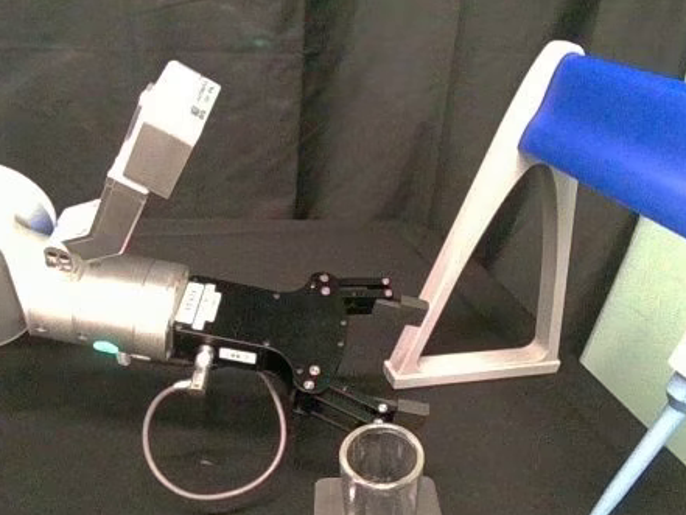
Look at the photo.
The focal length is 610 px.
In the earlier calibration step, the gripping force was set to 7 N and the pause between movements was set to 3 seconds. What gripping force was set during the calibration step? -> 7 N
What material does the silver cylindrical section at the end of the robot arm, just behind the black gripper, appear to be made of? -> Metal
Tell me how far into the scene the point at <406, 25> sits, measured from the camera. Answer in a sentence. -> The camera is separated from the point at <406, 25> by 29.3 inches.
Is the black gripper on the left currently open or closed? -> The gripper is open.
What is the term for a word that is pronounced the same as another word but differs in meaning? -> A homophone
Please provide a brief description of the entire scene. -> A robot arm extends from the left with a black two-fingered gripper and a box-shaped device mounted above it. A clear cylindrical vessel stands in the foreground, and a pale triangular frame supporting a blue bar is on the right. The surface and the backdrop are covered in dark fabric.
